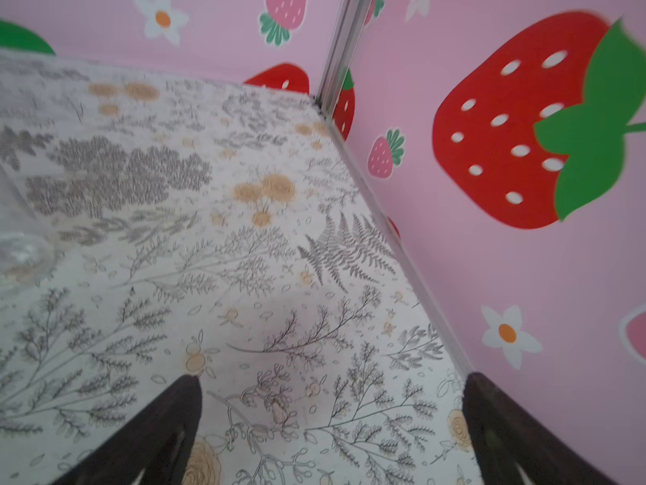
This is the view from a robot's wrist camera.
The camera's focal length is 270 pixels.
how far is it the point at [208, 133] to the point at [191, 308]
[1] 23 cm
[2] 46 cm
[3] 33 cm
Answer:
1
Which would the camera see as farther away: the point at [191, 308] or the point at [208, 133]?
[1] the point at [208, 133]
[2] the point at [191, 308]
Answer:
1
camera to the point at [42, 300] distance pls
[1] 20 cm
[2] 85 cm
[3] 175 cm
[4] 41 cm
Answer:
1
